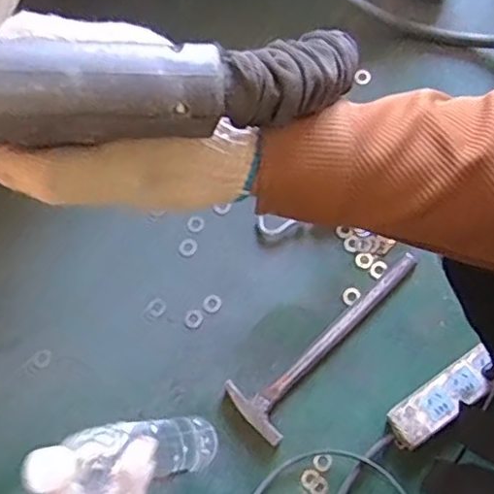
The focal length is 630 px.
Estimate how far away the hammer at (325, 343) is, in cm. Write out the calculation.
Opposite edges: (410, 252), (265, 441)
Actual size across the line of sight ~ 31.3 cm
Size in the image = sqrt((410 - 265)**2 + (441 - 252)**2) = 238 px
Depth = focal length * actual size / size in the image = 630 * 31.3 / 238 = 82.9 cm
